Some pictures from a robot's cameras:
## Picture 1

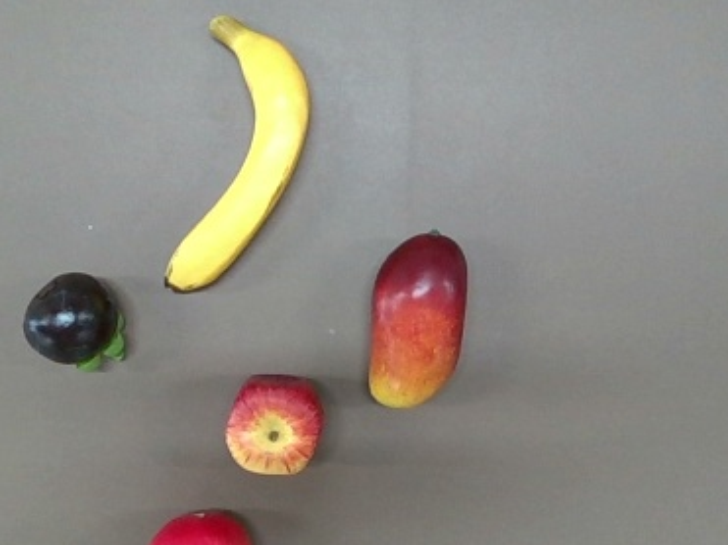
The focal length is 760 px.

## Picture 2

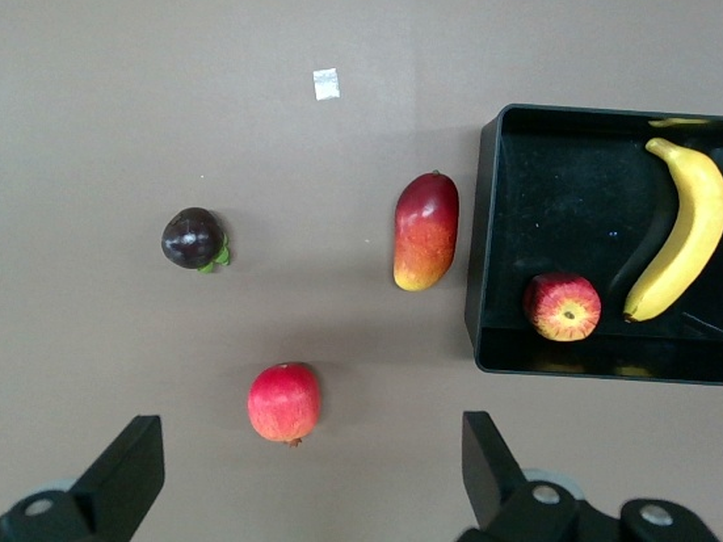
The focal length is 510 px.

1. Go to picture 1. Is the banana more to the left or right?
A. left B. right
A
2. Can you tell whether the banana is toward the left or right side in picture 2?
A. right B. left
A
